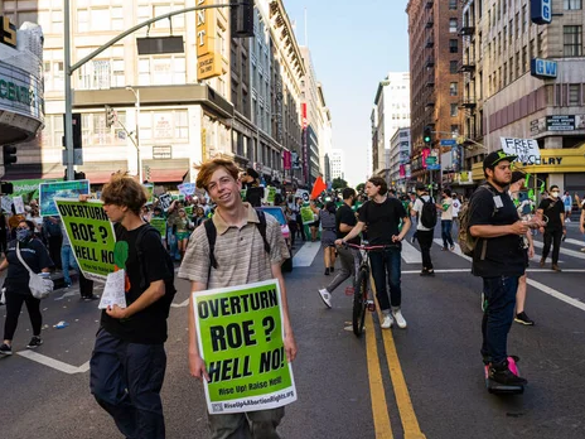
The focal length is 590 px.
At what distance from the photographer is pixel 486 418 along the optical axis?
176 inches

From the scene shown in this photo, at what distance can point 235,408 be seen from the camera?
3.07 metres

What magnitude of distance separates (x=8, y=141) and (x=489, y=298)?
22.4 m

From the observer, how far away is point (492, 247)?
4920 mm

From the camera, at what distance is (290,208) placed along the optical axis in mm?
25007

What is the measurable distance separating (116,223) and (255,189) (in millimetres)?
6520

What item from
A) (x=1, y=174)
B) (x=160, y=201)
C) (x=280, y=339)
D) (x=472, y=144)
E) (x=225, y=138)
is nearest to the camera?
(x=280, y=339)

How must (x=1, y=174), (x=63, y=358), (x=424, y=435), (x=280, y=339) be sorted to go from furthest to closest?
(x=1, y=174)
(x=63, y=358)
(x=424, y=435)
(x=280, y=339)

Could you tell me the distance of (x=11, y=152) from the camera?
21.3 meters

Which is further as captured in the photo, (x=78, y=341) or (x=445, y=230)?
(x=445, y=230)

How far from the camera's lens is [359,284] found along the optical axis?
7306mm

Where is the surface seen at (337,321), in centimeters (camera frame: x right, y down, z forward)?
(63, 142, 829)

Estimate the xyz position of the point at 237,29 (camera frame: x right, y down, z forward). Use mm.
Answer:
(-1386, -4803, 15063)

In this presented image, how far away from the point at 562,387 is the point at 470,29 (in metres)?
70.3

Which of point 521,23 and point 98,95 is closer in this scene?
point 98,95

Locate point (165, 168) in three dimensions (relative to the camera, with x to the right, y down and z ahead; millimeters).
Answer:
(-8611, -3474, 40637)

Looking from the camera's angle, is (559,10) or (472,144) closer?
(559,10)

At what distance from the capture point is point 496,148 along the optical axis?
56900mm

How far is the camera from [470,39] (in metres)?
70.9

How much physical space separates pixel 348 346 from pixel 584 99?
144 ft

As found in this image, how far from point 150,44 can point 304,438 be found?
3969 centimetres

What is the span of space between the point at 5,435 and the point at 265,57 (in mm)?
65792

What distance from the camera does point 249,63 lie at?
5636 centimetres
